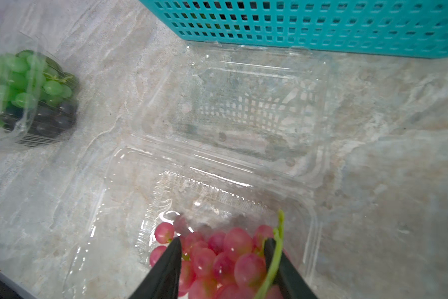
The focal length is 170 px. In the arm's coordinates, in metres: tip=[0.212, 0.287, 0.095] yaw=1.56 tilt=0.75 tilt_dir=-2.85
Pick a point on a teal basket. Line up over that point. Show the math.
Teal basket: pixel (428, 28)
Spot straight below the gripper: (252, 224)
Error right in the picture ~ 0.144 m
Error up in the picture ~ 0.144 m
Picture right, in the arm's axes = (cos(yaw), sin(yaw)) = (cos(1.56), sin(1.56)) = (0.011, 1.000)
Picture up, in the arm's axes = (-sin(yaw), cos(yaw)) = (-1.000, 0.011)
Move = error right * picture right + error up * picture up = 0.144 * (0.011, 1.000) + 0.144 * (-1.000, 0.011) = (-0.142, 0.146) m
New position = tip + move = (0.212, 0.287) + (-0.142, 0.146) = (0.070, 0.433) m
Length of the move = sqrt((-0.142)**2 + 0.146**2) = 0.204 m
Lined up before the move (within 0.02 m)? 0.204 >= 0.02, so no
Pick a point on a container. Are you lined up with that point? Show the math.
Container: pixel (196, 172)
Spot straight below the gripper: (252, 224)
Error right in the picture ~ -0.065 m
Error up in the picture ~ 0.051 m
Picture right, in the arm's axes = (cos(yaw), sin(yaw)) = (cos(1.56), sin(1.56)) = (0.011, 1.000)
Picture up, in the arm's axes = (-sin(yaw), cos(yaw)) = (-1.000, 0.011)
Move = error right * picture right + error up * picture up = -0.065 * (0.011, 1.000) + 0.051 * (-1.000, 0.011) = (-0.052, -0.064) m
New position = tip + move = (0.212, 0.287) + (-0.052, -0.064) = (0.160, 0.223) m
Length of the move = sqrt((-0.052)**2 + (-0.064)**2) = 0.082 m
Lined up (within 0.02 m)? 0.082 >= 0.02, so no
